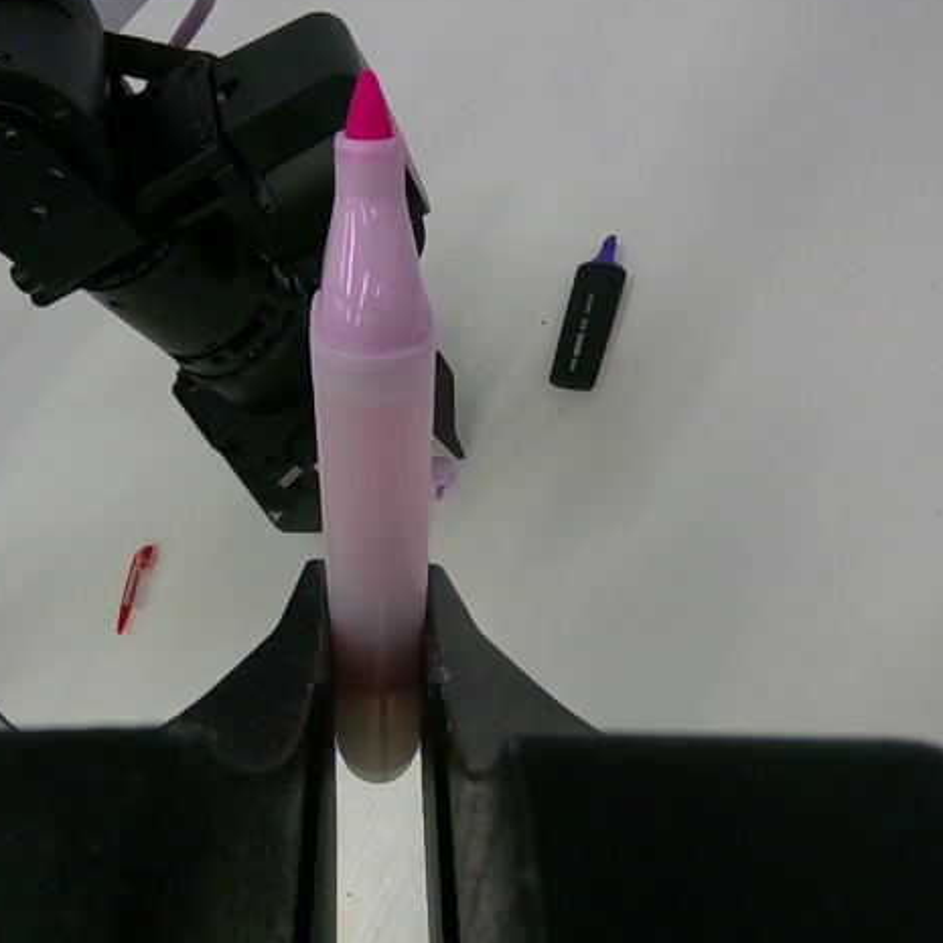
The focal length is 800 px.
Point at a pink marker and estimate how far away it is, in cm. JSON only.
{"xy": [370, 319], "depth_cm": 8.3}
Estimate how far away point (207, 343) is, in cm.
29.0
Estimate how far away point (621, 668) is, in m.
0.354
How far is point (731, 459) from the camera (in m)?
0.381
